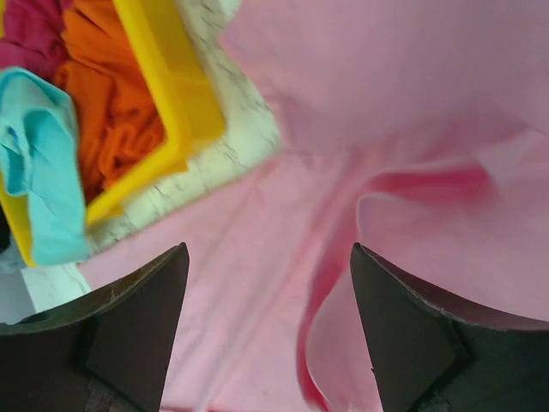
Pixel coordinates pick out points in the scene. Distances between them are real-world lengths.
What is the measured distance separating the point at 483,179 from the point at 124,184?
23.7 centimetres

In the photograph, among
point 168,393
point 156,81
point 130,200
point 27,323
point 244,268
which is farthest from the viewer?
point 168,393

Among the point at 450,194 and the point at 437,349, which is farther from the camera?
the point at 450,194

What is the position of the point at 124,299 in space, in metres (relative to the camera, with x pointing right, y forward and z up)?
(-0.039, 0.087, -0.024)

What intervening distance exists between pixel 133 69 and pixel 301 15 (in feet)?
0.425

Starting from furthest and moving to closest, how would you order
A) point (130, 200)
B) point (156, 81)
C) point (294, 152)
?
1. point (130, 200)
2. point (294, 152)
3. point (156, 81)

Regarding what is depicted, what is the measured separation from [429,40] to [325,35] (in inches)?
2.39

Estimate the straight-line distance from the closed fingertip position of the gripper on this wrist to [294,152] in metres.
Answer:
0.104

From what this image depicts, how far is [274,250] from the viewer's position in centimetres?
26.3

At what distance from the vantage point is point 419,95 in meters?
0.181

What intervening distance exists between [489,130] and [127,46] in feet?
0.777

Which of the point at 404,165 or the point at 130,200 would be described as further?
the point at 130,200

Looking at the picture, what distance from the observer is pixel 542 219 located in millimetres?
161

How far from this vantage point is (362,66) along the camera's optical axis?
194 millimetres

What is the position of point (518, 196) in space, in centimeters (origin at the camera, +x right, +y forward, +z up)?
(12.2, 16.5, 0.5)

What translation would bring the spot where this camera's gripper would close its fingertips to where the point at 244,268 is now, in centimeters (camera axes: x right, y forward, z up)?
(-2.3, 13.9, -3.2)

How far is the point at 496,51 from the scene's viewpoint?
15.7 centimetres

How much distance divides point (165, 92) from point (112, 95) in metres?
0.072

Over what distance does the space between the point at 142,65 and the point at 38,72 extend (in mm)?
114

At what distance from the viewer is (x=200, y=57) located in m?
0.263

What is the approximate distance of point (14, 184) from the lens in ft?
1.119

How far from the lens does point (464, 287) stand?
0.618ft

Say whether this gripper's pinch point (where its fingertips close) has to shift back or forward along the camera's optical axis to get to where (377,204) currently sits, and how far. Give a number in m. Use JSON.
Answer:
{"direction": "forward", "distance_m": 0.058}

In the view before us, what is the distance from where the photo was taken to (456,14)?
0.163m

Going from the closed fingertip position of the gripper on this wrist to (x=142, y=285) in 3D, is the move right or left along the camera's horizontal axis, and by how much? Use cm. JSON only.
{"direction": "left", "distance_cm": 3.6}

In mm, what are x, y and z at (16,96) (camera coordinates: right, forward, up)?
(-188, 243, 81)

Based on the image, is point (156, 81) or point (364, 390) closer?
point (156, 81)
